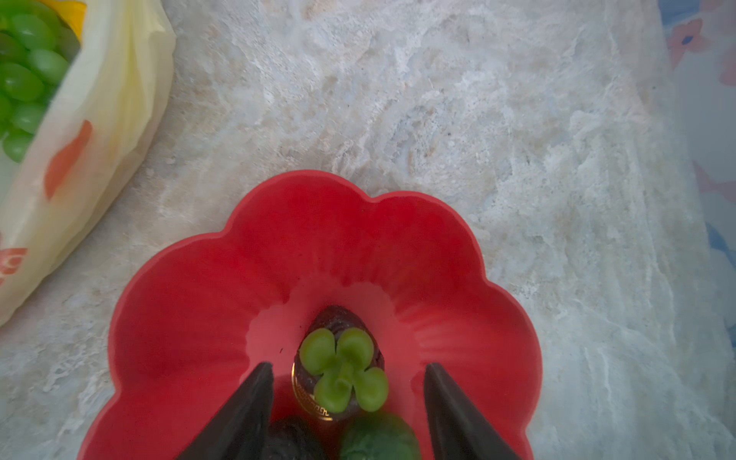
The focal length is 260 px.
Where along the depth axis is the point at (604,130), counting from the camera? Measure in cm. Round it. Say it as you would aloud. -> Twenty-five centimetres
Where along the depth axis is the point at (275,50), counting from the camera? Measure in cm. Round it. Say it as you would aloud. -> Twenty-one centimetres
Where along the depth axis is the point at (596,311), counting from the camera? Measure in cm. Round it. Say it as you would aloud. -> Twenty-three centimetres
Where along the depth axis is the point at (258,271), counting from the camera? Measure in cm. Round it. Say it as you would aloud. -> Seventeen centimetres
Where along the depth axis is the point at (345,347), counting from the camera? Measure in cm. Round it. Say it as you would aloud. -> Fourteen centimetres
